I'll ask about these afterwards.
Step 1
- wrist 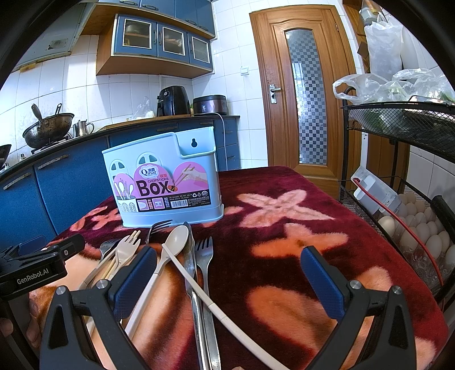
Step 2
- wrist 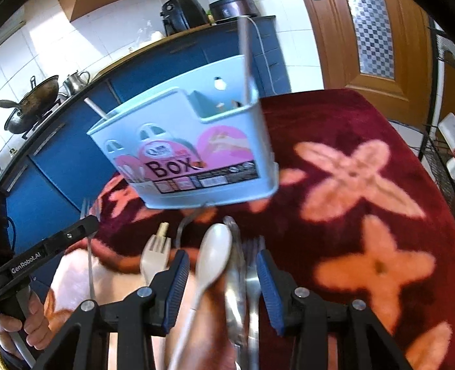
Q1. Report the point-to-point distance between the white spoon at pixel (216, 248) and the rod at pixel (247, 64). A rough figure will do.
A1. roughly 148mm

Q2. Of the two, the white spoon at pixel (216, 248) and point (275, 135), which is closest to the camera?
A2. the white spoon at pixel (216, 248)

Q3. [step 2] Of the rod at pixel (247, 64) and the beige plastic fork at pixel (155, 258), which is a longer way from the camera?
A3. the beige plastic fork

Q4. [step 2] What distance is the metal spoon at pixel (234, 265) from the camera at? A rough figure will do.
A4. roughly 155mm

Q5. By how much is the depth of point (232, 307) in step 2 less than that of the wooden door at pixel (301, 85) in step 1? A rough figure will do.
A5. 1012mm

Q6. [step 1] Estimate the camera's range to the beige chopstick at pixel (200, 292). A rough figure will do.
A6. roughly 120mm

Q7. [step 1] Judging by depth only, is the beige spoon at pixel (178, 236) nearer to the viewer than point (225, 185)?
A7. yes

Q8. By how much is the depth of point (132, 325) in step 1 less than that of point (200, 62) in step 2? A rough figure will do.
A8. 713mm

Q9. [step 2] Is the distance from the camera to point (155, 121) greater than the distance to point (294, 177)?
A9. no

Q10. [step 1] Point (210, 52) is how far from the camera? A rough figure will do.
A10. roughly 1338mm

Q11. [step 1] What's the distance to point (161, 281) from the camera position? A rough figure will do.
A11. roughly 147mm

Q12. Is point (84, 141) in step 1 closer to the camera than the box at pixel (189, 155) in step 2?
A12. no

